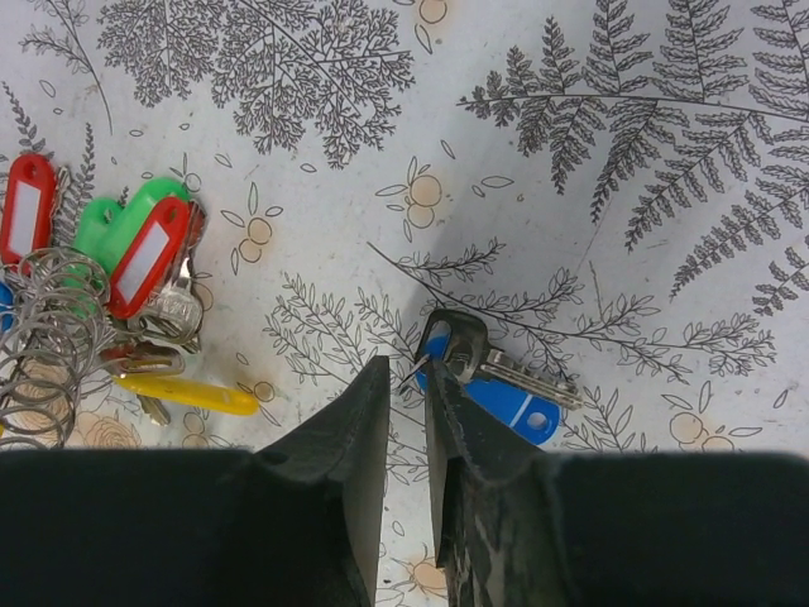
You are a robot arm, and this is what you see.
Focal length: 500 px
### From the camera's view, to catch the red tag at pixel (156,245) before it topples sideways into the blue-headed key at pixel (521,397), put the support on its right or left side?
right

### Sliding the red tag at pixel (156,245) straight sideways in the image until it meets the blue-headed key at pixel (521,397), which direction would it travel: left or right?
right

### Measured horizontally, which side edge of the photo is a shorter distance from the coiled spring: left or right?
left

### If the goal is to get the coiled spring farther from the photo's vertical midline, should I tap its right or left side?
right

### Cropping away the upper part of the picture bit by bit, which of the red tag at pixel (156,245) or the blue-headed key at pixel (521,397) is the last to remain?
the blue-headed key

